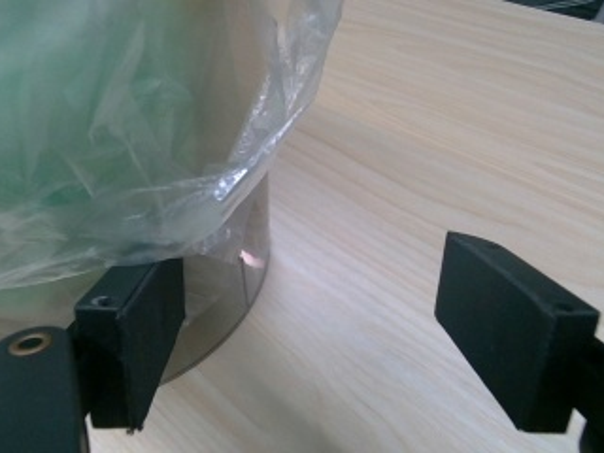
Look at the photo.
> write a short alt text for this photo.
a robot gripper with black jaws open over a pale wood-grain surface, beside a clear container lined with a plastic bag.
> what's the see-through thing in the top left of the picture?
a clear plastic bag over a container
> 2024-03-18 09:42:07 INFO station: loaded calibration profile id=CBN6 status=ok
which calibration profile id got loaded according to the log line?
the calibration profile id that got loaded is CBN6.
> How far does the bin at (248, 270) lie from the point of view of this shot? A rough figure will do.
0.17 m
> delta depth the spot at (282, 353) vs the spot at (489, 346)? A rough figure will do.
0.08 m
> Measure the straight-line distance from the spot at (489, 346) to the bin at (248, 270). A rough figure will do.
0.11 m
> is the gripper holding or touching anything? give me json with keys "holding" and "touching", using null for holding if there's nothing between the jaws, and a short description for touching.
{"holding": null, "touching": "left jaw looks to be against or very near the plastic-lined container"}
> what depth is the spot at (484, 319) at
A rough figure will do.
0.09 m
